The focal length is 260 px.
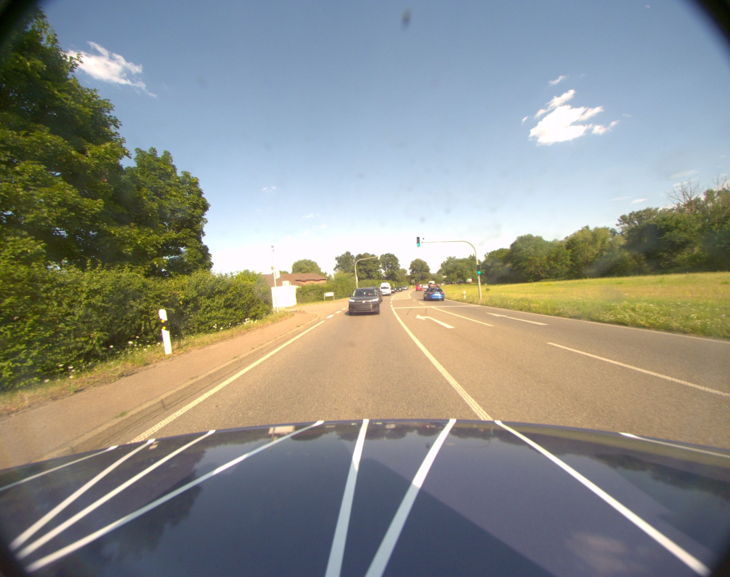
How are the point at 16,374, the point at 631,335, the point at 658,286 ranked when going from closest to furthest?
1. the point at 16,374
2. the point at 631,335
3. the point at 658,286

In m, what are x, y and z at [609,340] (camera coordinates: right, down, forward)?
(6.57, 1.33, 6.92)

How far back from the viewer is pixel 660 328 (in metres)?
7.64

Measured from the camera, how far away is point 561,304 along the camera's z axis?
13.4 m

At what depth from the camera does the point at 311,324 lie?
37.7ft

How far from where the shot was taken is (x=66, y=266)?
7461mm

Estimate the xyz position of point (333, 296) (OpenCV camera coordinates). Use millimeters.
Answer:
(-4995, 785, 38833)

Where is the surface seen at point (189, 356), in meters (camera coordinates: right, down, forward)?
(-4.31, 1.59, 6.25)

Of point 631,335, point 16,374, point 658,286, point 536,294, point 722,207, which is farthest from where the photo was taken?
point 722,207

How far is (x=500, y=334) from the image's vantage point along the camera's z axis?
27.4ft

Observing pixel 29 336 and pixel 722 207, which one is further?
pixel 722 207

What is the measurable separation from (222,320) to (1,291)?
17.8ft

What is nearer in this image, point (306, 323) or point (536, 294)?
point (306, 323)

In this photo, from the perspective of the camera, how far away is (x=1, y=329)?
3911mm

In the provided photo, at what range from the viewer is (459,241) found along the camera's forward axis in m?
22.5

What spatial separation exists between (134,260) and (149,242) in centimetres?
76

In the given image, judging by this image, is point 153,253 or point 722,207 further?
point 722,207

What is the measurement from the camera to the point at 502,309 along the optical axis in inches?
648

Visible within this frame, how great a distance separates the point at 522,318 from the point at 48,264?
1584 cm

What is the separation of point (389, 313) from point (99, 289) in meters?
12.8

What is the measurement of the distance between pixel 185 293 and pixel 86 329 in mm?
3370

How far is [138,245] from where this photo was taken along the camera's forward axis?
325 inches

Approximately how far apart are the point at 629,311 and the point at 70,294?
52.8ft
